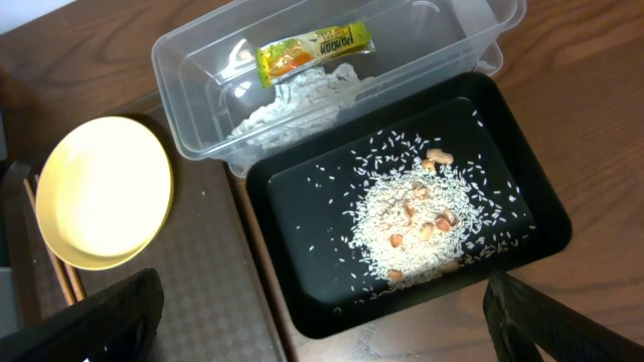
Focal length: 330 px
Self-check: in my camera frame, up or down to aim at the snack wrapper?
(A) down
(B) up
Answer: (B) up
My fingers vs the yellow plate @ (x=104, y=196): how far apart, left to right?
(A) 27.4 cm to the right
(B) 27.4 cm to the left
Answer: (B) 27.4 cm to the left
Do I correct left or right to get aligned with the snack wrapper?
(A) left
(B) right
Answer: (A) left
Approach-axis distance from fingertips to the snack wrapper, please.
(A) 53.9 cm
(B) 91.0 cm
(C) 153.9 cm
(D) 31.9 cm
Answer: (D) 31.9 cm
how much further does the gripper need to advance to be level with the yellow plate
(A) 28.9 cm
(B) 42.1 cm
Answer: (A) 28.9 cm
